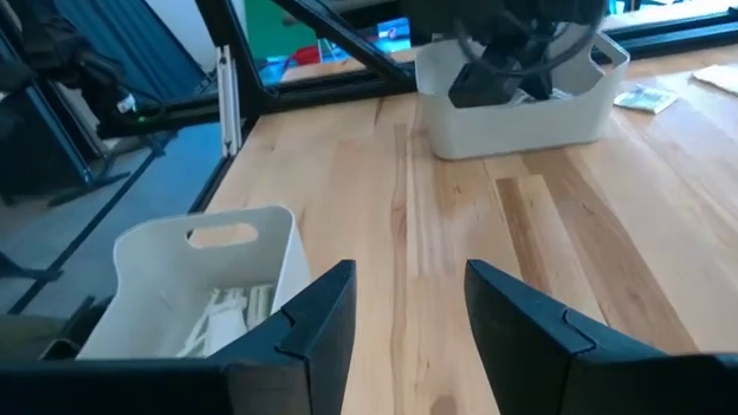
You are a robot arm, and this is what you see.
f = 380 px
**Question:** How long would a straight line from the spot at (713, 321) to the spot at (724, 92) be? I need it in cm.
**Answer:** 31.5 centimetres.

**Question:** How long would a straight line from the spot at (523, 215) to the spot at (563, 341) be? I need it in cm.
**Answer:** 28.9 centimetres.

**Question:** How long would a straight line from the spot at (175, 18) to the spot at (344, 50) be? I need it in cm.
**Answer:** 293.7 centimetres.

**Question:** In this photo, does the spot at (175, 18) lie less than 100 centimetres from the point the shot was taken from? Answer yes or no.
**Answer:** No.

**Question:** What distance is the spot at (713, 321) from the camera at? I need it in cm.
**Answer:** 23.1 centimetres.

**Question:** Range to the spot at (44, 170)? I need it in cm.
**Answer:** 231.6 centimetres.

